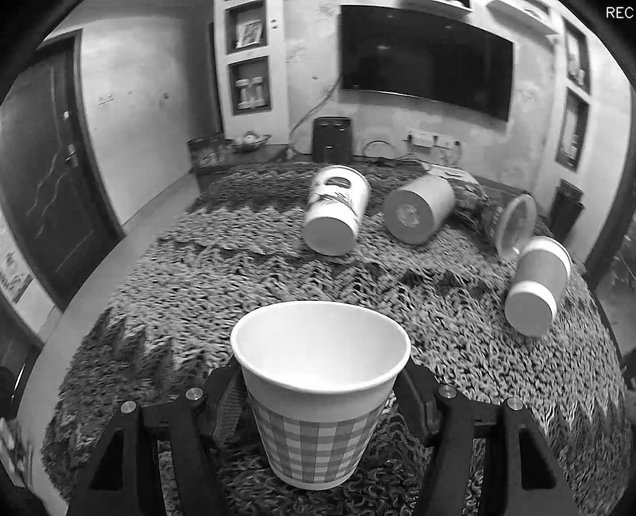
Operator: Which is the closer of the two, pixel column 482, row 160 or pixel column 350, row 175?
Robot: pixel column 350, row 175
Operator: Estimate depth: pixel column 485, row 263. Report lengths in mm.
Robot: 220
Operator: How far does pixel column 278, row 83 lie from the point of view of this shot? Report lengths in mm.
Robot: 1100
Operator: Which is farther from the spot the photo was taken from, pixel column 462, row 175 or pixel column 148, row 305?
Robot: pixel column 462, row 175
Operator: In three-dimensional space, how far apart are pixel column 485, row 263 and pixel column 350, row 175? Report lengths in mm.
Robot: 169
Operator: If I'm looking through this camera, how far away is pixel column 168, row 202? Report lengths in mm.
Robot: 1964
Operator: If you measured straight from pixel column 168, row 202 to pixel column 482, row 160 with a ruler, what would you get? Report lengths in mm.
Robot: 2675
